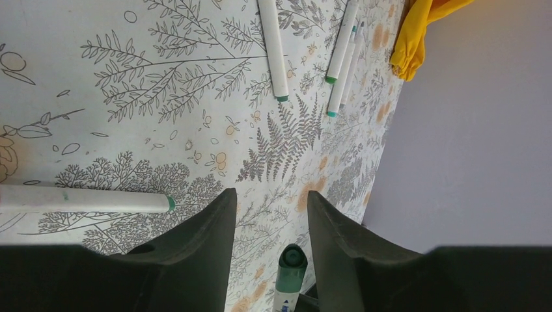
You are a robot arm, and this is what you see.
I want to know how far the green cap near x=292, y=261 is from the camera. approx. 12.0 cm
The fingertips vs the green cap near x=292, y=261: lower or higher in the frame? higher
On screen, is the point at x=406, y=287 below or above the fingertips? below
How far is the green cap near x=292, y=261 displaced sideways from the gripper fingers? right by 0.9 cm
